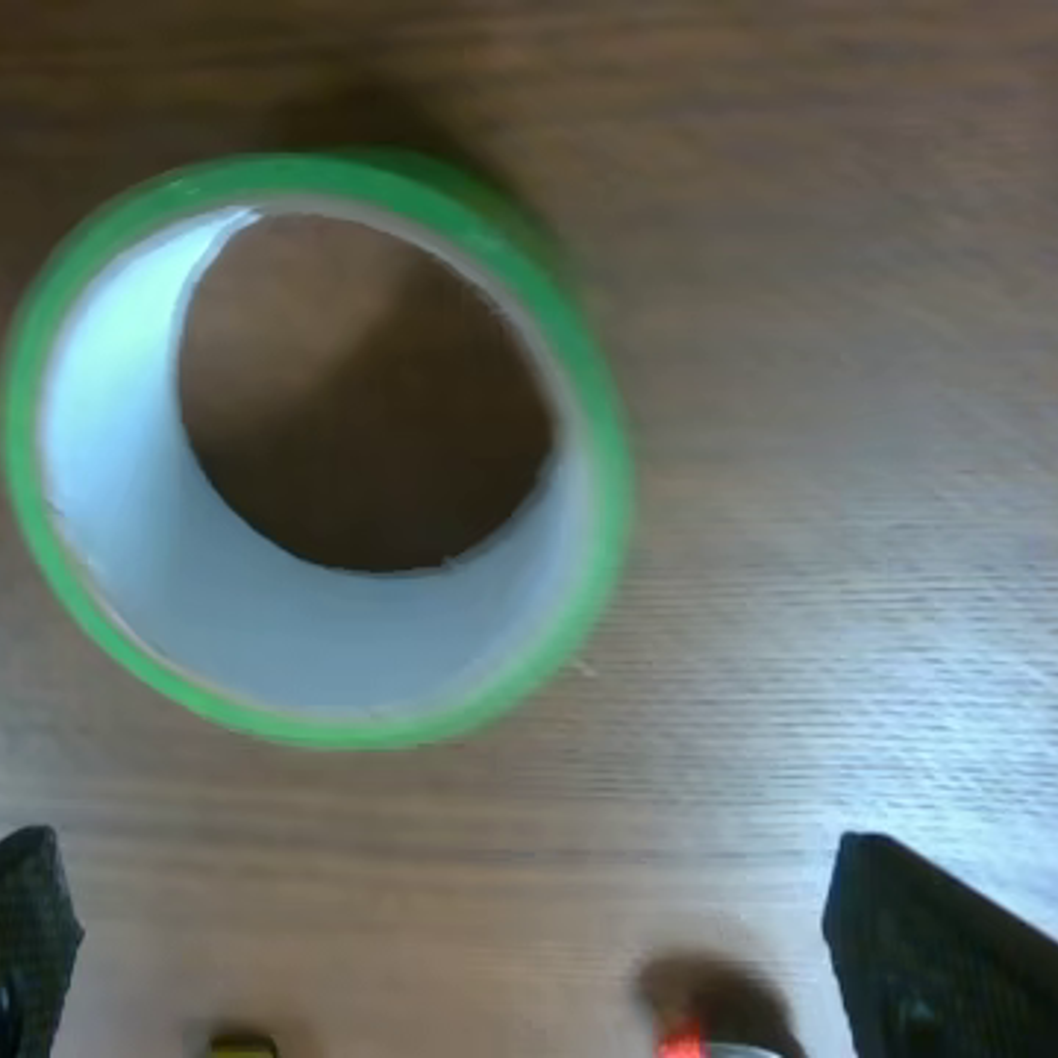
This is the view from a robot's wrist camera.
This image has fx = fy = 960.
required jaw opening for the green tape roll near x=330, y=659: 8.9 cm
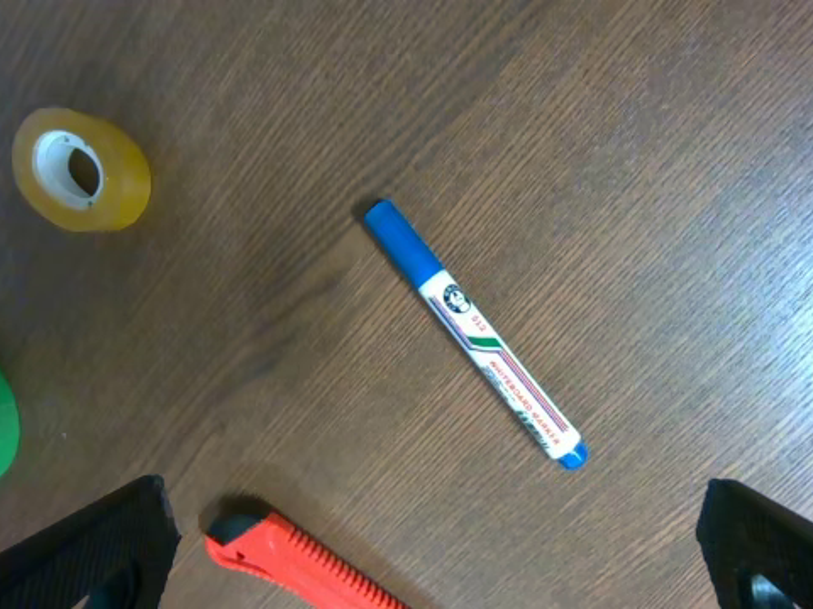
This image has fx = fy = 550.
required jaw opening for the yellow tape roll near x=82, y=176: 6.0 cm
